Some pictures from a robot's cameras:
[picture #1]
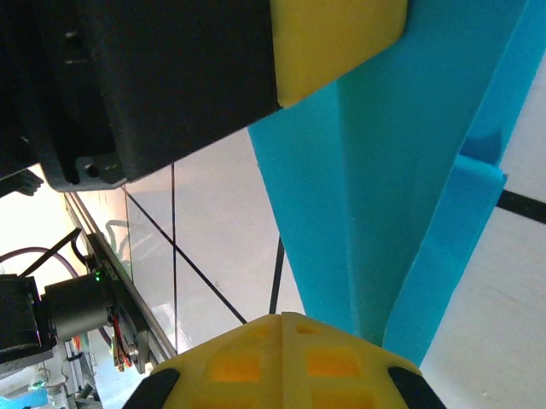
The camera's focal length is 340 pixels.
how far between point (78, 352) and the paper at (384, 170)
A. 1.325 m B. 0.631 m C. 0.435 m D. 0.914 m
A
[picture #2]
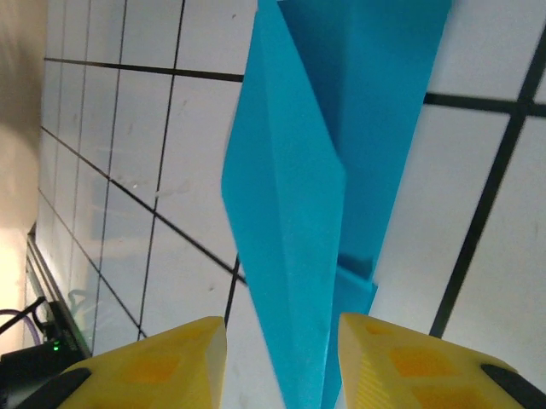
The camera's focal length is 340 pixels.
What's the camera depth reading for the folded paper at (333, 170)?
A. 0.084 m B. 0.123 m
B
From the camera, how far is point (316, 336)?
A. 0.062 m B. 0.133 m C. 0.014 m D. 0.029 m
B
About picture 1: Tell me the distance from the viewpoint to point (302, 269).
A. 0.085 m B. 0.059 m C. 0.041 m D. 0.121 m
D
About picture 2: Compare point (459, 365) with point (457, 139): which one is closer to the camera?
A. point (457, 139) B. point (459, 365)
B
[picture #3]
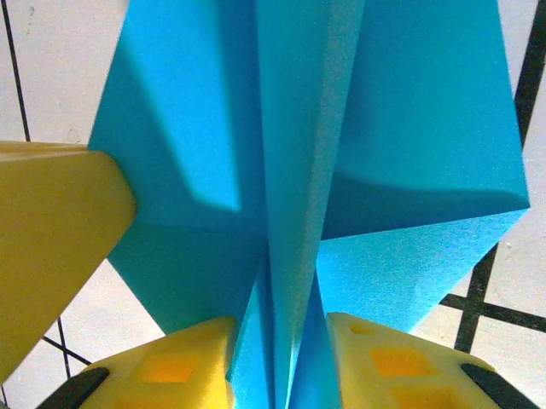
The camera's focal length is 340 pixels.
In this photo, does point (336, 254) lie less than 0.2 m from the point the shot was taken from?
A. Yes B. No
A
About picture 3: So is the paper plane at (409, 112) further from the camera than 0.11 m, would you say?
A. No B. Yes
A
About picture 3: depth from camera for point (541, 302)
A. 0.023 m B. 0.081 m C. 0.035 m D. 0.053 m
B
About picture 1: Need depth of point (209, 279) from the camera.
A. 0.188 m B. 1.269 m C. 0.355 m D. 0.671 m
A
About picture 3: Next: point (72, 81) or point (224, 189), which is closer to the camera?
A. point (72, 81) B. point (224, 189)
B
